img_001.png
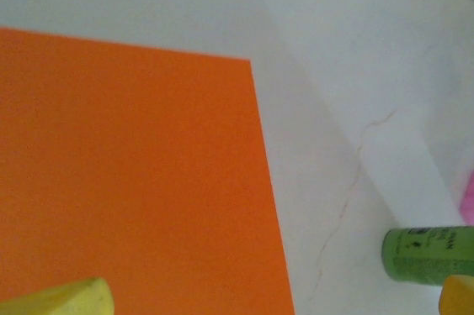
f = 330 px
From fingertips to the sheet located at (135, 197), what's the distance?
4.8 inches.
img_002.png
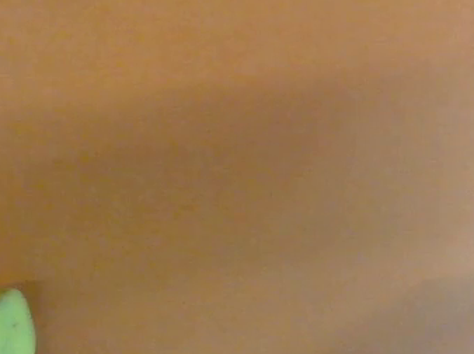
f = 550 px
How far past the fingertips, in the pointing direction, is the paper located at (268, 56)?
0.7 inches.
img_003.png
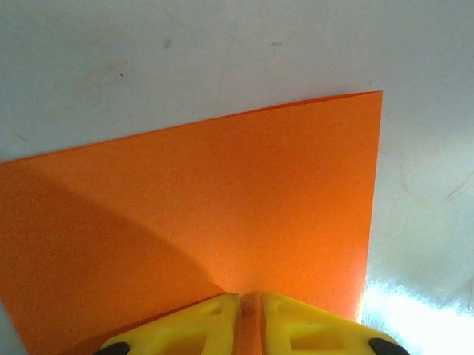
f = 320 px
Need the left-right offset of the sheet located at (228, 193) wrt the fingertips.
0.2 inches to the left.
